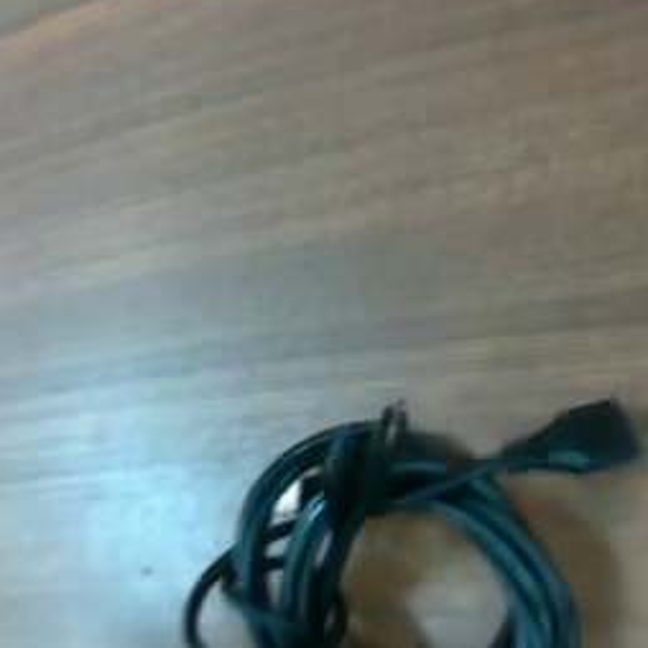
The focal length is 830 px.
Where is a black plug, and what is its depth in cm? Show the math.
Pixel: (588, 442)
Edge pixels: (507, 458), (631, 428)
Size in pixels = sqrt((631 - 507)**2 + (458 - 428)**2) = 128 px
Actual size ~ 4.2 cm
Distance from the camera = focal length * actual size / size in pixels = 830 * 4.2 / 128 = 27.2 cm
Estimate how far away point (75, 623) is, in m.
0.349
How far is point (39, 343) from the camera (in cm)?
40.2
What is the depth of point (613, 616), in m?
0.260
